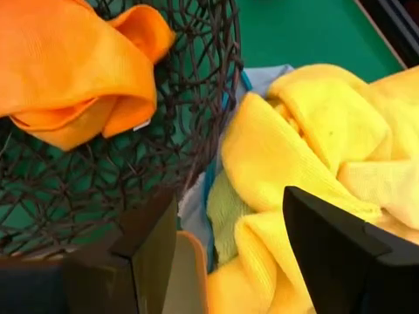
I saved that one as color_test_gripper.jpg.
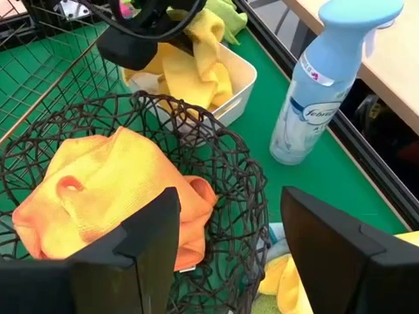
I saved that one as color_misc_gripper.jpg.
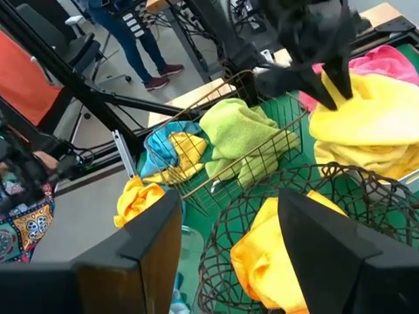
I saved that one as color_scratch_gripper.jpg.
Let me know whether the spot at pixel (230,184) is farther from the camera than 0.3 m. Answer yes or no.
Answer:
Yes.
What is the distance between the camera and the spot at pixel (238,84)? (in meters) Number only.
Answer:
0.677
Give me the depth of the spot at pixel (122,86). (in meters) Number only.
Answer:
3.022
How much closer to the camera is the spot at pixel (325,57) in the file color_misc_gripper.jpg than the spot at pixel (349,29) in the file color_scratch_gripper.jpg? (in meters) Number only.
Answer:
0.102
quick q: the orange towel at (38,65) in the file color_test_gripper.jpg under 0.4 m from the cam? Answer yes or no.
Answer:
Yes.
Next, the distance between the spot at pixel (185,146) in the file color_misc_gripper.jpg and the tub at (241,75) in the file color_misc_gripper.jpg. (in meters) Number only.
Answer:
0.143
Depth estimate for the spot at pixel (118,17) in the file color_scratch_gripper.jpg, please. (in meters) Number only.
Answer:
2.002
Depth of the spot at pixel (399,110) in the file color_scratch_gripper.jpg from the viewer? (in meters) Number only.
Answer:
0.406
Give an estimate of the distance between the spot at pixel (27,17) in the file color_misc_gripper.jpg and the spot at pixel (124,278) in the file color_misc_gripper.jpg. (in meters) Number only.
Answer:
0.689
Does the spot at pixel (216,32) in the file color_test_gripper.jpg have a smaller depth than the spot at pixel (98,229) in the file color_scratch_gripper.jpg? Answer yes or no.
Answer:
Yes.
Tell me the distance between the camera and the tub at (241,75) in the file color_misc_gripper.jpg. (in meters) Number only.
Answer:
0.430
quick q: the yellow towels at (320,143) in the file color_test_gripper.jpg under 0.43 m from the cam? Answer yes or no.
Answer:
Yes.
